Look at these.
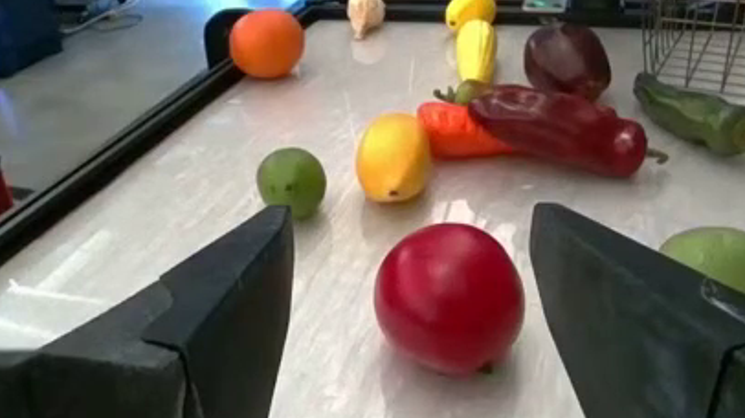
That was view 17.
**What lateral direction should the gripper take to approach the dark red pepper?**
Right

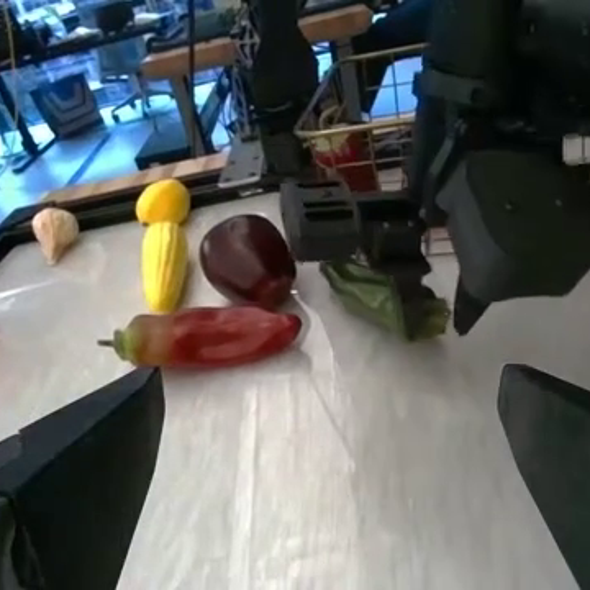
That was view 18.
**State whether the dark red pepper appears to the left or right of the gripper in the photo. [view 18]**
Left

